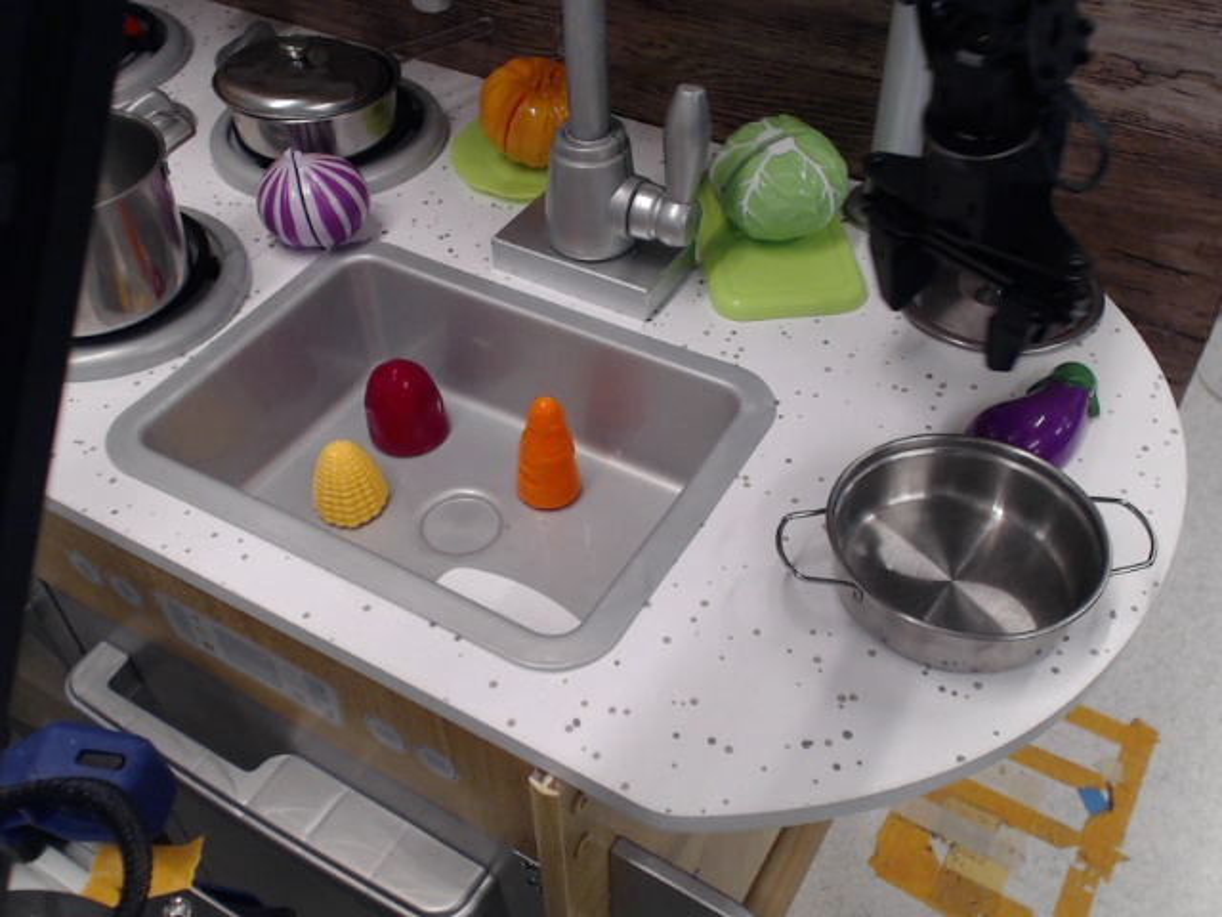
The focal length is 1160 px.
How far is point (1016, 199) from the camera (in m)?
0.433
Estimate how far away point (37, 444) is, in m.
0.162
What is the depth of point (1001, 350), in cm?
46.6
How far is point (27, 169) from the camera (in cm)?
14.4
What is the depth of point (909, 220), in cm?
47.3
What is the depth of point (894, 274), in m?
0.490
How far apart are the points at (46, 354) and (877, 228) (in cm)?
37.8
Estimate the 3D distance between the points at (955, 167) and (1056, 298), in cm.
6.4
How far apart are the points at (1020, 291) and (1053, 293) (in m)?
0.013
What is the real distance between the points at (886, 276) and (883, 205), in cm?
3.3
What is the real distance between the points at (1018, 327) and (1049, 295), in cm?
1.7
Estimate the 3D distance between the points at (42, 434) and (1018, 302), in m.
0.365
